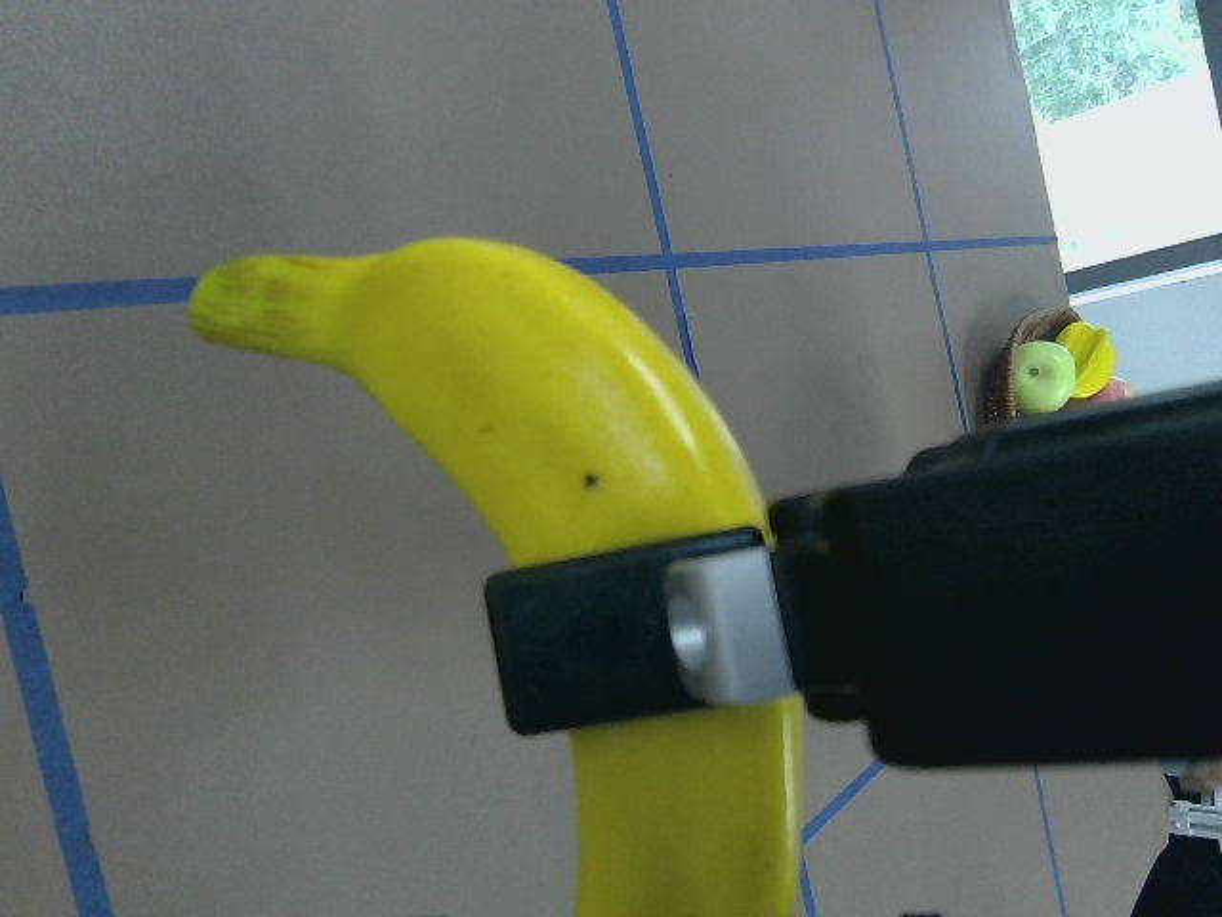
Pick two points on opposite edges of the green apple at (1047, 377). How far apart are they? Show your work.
Actual span ≈ 6.1 cm
Edge pixels: (1014, 377), (1075, 377)
Span in pixels = 1075 - 1014 = 61 px
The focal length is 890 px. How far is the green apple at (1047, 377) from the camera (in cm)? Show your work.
Distance = focal length × actual span / span in pixels = 890 × 6.1 / 61 = 89.0 cm
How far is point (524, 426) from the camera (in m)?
0.125
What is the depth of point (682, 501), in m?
0.118
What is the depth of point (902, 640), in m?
0.080
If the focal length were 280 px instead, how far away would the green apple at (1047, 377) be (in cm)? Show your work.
Distance = focal length × actual span / span in pixels = 280 × 6.1 / 61 = 28.0 cm
